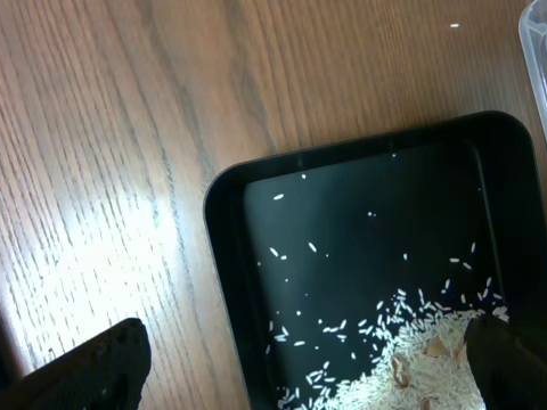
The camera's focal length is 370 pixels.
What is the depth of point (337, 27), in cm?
23.7
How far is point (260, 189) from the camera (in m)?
0.235
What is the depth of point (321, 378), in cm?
24.5
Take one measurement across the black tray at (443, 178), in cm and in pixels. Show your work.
Actual span ≈ 19.0 cm
Edges: (222, 289), (545, 229)
Span in pixels = √((545 − 222)² + (289 − 229)²) = 329 px
